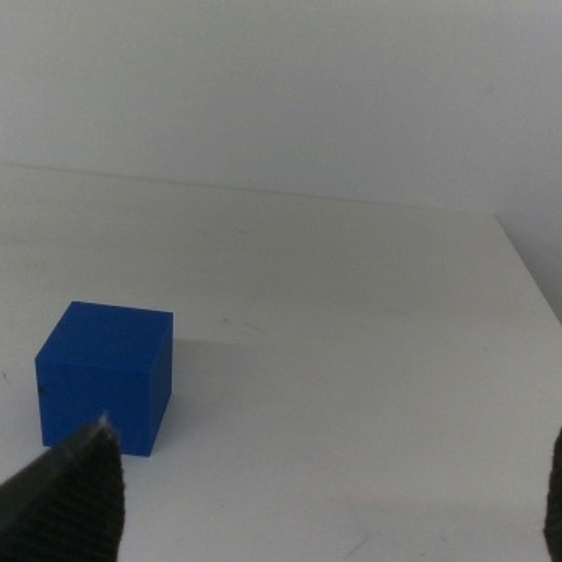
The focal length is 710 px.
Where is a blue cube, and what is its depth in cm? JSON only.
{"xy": [108, 375], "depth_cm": 31.6}
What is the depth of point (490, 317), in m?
0.507
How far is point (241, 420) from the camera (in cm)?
37.4
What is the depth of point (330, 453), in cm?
36.1
